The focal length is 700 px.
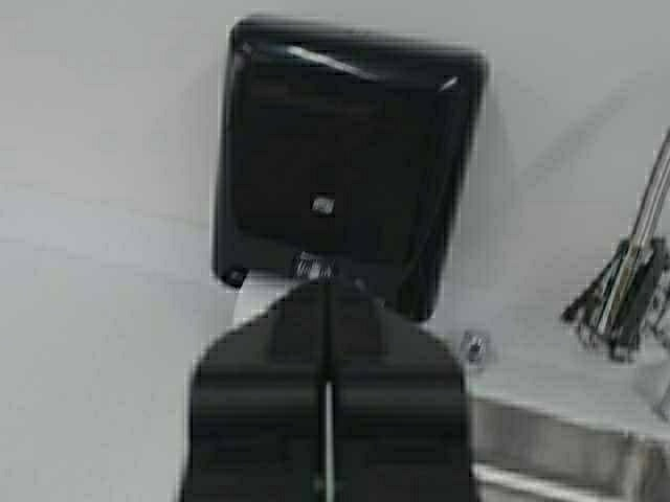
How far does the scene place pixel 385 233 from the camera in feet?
2.65

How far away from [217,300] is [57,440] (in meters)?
0.36

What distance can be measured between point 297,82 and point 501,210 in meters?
0.34

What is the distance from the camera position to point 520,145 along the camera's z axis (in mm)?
903

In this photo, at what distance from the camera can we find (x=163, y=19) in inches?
36.57

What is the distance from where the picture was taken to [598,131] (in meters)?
0.88

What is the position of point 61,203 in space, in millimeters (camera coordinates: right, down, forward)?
(-432, -106, 1085)

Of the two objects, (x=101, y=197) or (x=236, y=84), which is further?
(x=101, y=197)

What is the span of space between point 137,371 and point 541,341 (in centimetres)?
55.4

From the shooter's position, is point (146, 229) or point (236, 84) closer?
point (236, 84)

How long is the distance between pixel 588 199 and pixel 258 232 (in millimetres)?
436

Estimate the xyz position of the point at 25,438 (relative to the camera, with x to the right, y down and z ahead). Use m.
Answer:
(-0.327, 0.177, 0.728)

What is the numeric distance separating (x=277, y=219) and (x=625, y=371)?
539 mm

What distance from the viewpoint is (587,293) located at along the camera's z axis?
814 mm

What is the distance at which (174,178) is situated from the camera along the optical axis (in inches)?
40.23

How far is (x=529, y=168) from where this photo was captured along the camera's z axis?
0.91m

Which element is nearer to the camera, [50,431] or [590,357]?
[50,431]

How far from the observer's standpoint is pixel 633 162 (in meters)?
0.88

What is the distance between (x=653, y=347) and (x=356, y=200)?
1.192ft

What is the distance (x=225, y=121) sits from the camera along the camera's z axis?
81.6 centimetres

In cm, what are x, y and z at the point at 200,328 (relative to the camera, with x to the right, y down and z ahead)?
(-19.0, 8.1, 96.6)
